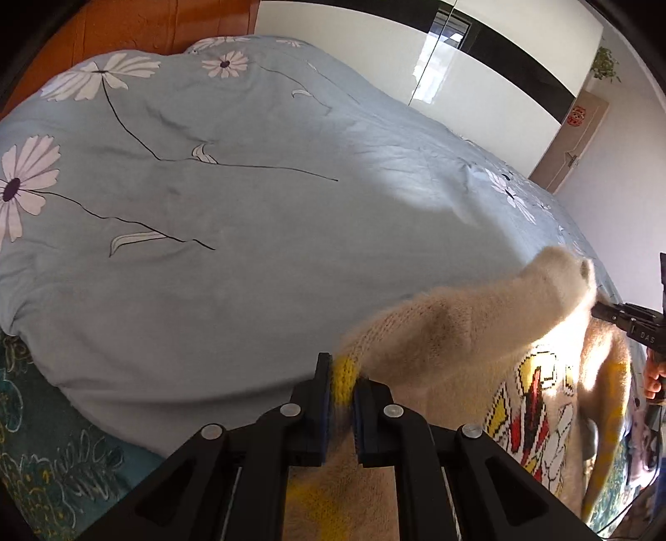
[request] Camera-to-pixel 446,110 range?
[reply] 46.3 in
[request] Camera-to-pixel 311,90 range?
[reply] 21.9 in
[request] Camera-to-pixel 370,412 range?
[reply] 3.1 in
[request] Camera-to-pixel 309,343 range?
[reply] 8.2 in
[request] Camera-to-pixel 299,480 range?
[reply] 3.3 in
